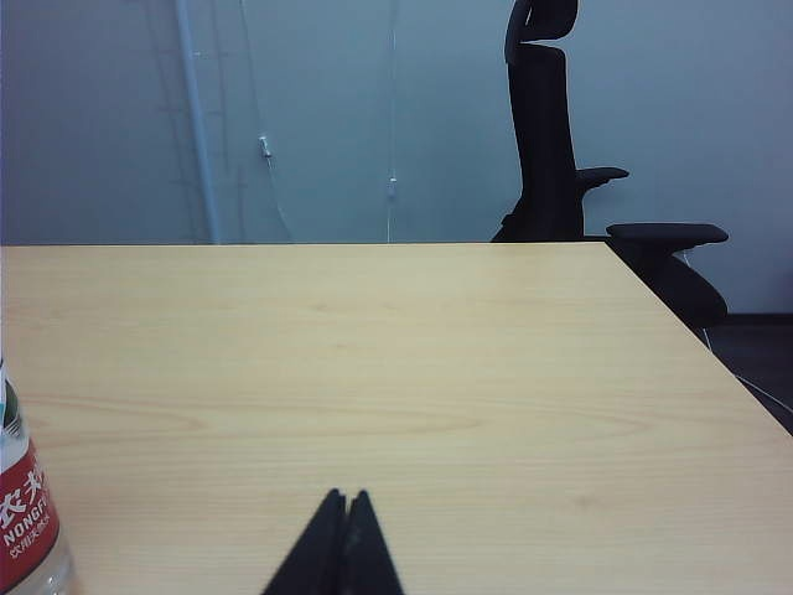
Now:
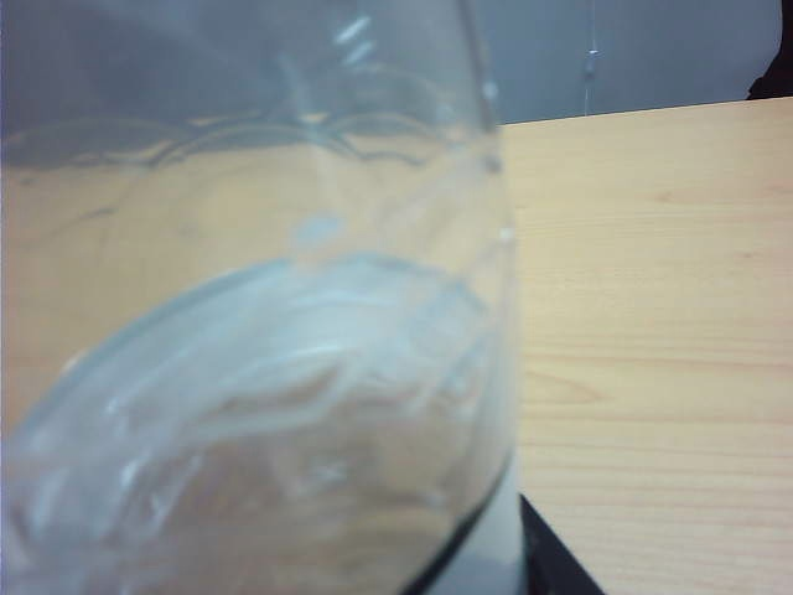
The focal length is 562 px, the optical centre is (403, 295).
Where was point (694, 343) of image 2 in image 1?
[277, 396]
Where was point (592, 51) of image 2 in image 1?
[393, 179]
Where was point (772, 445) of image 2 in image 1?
[281, 446]
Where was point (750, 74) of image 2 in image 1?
[510, 210]
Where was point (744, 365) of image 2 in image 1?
[295, 407]
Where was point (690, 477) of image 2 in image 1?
[229, 463]
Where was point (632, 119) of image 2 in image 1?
[338, 251]
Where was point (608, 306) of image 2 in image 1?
[244, 375]
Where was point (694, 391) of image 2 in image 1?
[260, 421]
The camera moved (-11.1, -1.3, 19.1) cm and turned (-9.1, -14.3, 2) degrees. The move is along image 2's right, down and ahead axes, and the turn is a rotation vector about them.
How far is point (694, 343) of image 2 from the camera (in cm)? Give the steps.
Match in image 1: (277, 396)
Lens distortion: small
Without the rotation = (277, 396) rotated by (9.1, 14.3, -2) degrees = (422, 306)
Parallax in x = 422 − 694 = -272 px
Pixels from centre = 422 − 403 = 19 px
Depth = (focal length × move right − pixels from centre × move ahead) / parallax = (562 × (-11.1) − 19 × 19.1) / (-272) = (-6238.2 − 362.9) / (-272) = -6601.1 / (-272) = 24.3 cm
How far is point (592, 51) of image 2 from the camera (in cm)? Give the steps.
Match in image 1: (393, 179)
Lens distortion: small
Without the rotation = (393, 179) rotated by (9.1, 14.3, -2) degrees = (533, 75)
Parallax in x = 533 − 592 = -59 px
Pixels from centre = 533 − 403 = 130 px
Depth = (focal length × move right − pixels from centre × move ahead) / parallax = (562 × (-11.1) − 130 × 19.1) / (-59) = (-6238.2 − 2483) / (-59) = -8721.2 / (-59) = 147.8 cm
